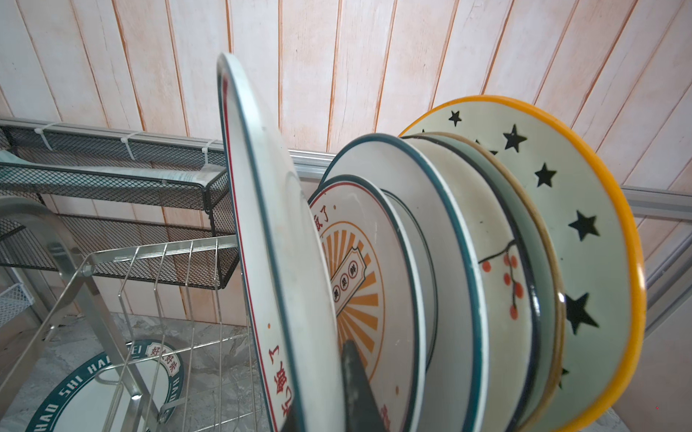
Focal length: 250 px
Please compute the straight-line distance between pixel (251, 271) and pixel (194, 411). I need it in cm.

42.4 cm

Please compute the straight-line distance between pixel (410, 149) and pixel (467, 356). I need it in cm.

8.9 cm

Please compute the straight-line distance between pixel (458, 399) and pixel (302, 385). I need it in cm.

6.8 cm

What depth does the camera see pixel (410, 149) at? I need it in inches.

5.1 in

